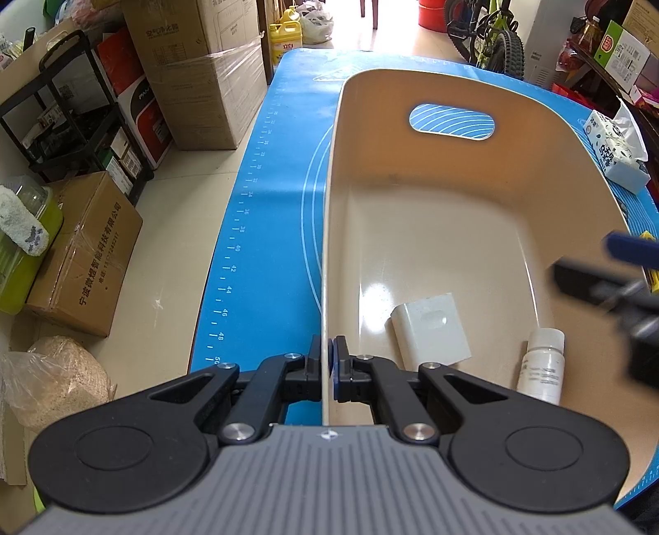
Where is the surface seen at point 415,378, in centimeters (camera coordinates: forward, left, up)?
(8.9, -2.7, -3.4)

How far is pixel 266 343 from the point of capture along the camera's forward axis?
0.220 m

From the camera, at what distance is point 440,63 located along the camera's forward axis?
1.367 feet

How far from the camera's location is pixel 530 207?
0.246 metres

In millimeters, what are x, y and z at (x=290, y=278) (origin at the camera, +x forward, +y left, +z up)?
(243, 31, -8)

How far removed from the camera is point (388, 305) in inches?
9.04

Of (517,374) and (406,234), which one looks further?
(406,234)

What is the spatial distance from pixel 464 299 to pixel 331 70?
1.225ft

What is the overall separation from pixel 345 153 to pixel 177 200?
791 millimetres

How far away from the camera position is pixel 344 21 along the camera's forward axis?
5.016 ft

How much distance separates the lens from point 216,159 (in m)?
0.920

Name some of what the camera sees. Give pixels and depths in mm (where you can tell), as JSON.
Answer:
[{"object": "blue mat", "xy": [272, 206], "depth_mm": 276}, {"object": "sack", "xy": [61, 378]}, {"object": "small white bottle", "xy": [541, 364], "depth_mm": 180}, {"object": "bicycle", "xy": [494, 33]}, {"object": "beige plastic tub", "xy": [453, 94], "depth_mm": 205}, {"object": "white flat block", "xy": [430, 331], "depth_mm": 191}]

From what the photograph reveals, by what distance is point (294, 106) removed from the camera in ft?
1.141

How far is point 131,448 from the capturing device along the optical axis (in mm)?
43

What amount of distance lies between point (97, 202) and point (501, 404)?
0.837 m

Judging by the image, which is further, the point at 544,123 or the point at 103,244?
the point at 103,244

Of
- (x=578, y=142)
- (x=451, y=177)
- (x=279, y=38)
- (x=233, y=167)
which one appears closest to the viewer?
(x=578, y=142)

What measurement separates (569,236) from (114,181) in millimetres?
1003
